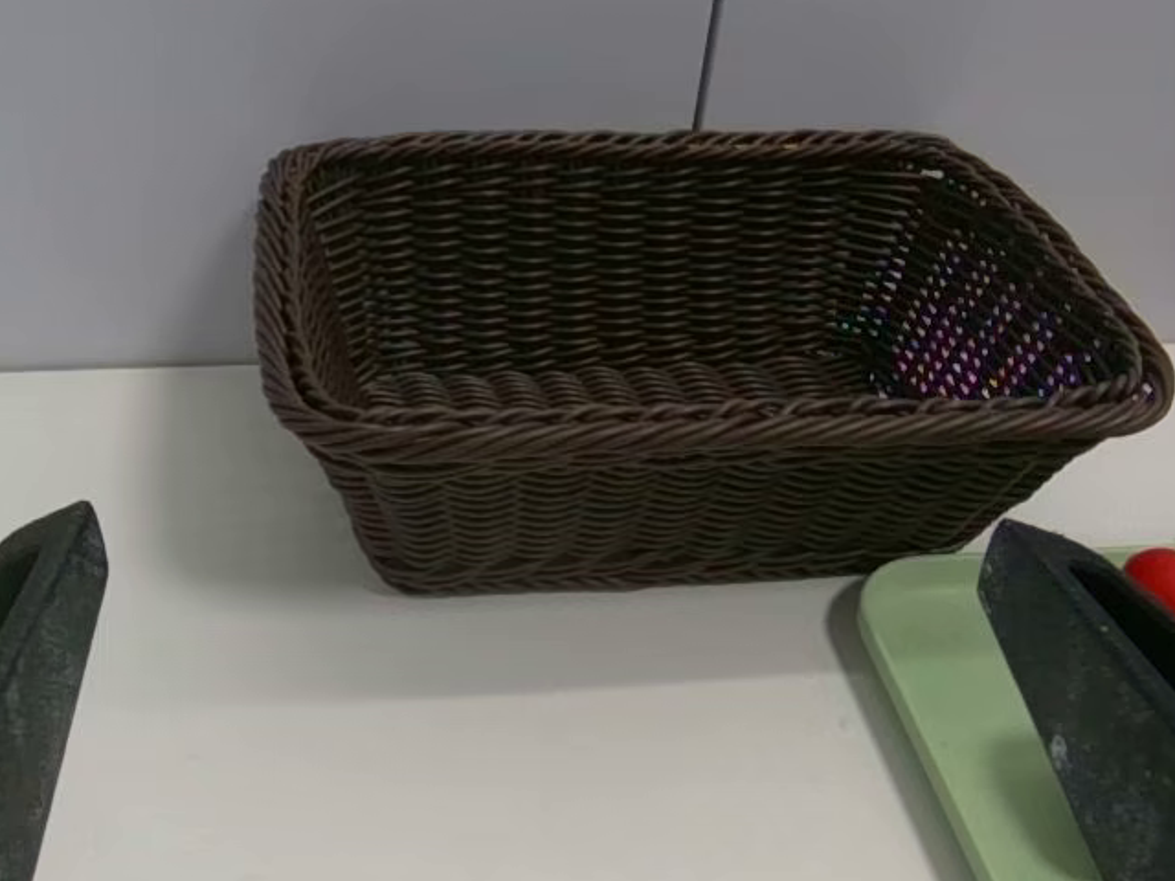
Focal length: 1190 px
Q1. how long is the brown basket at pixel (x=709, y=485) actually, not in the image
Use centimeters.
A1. approximately 29.4 cm

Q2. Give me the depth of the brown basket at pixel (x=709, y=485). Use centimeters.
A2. approximately 38.7 cm

